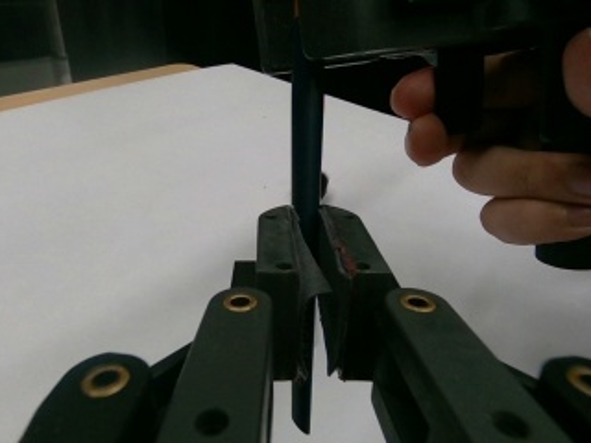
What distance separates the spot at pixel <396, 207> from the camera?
about 12.5 in

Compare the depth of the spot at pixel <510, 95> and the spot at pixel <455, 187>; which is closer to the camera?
the spot at pixel <510, 95>

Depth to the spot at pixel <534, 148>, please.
about 6.4 in

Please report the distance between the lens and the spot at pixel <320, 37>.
about 3.6 in

